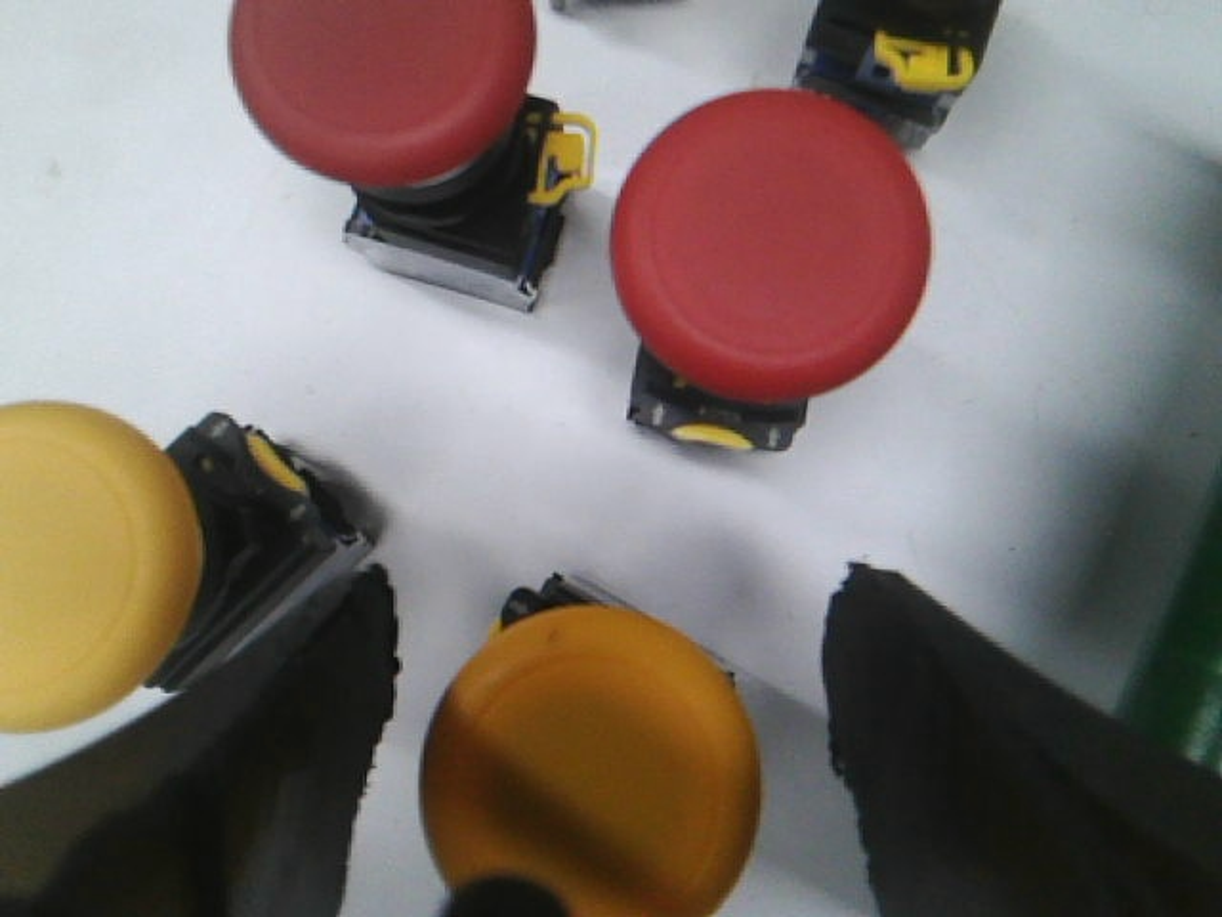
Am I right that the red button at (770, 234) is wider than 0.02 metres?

Yes

